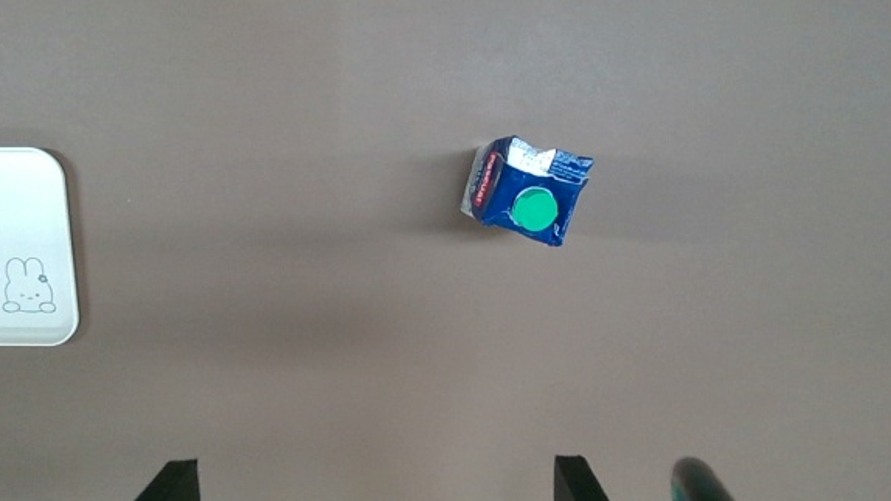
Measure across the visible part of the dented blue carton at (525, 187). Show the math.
Actual size ≈ 6.2 cm
Opposite edges: (512, 230), (537, 148)
Size in pixels = √((537 - 512)² + (230 - 148)²) = 86 px
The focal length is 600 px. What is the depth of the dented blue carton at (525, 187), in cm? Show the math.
Depth = focal length · actual size / size in pixels = 600 · 6.2 / 86 = 43.3 cm
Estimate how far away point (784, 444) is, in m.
0.690
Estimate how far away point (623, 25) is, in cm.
60.8
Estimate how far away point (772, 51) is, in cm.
60.9
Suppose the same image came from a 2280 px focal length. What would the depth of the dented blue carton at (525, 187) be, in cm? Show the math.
Depth = focal length · actual size / size in pixels = 2280 · 6.2 / 86 = 164.4 cm
